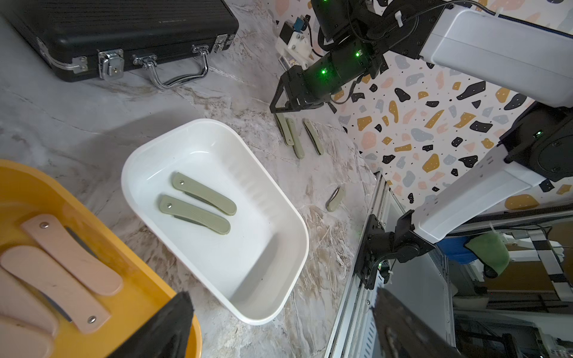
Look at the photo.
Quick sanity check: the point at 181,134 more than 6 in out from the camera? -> yep
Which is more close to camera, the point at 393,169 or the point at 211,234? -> the point at 211,234
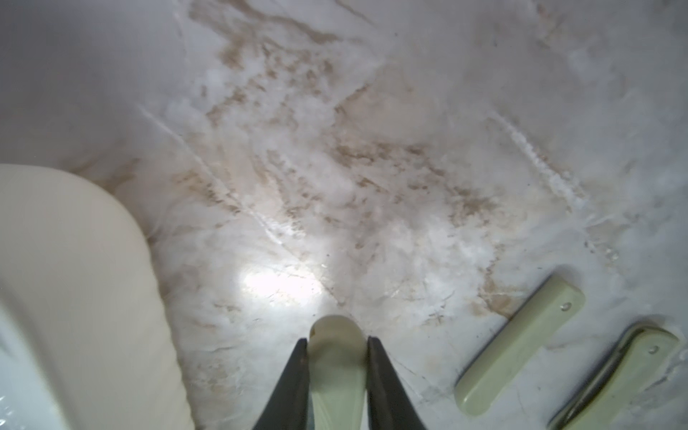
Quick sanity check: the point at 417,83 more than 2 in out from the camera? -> yep
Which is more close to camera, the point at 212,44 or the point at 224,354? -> the point at 212,44
